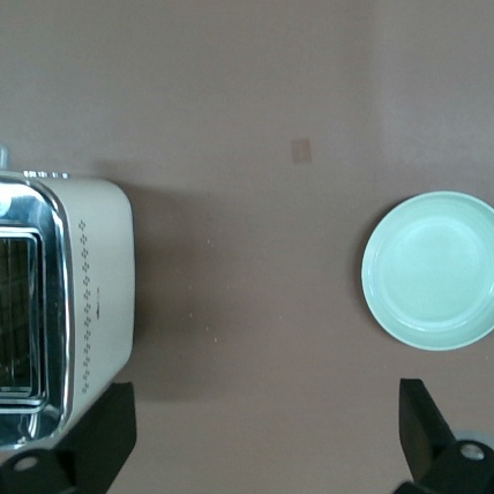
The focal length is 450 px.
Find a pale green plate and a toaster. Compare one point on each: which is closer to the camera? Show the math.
Pale green plate: pixel (441, 256), depth ≈ 56.8 cm
Toaster: pixel (31, 263), depth ≈ 38.3 cm
Comparison: 38.3 < 56.8
Closer to the camera: toaster
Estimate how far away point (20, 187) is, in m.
0.38
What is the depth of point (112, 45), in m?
0.55
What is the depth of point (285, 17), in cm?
54.9
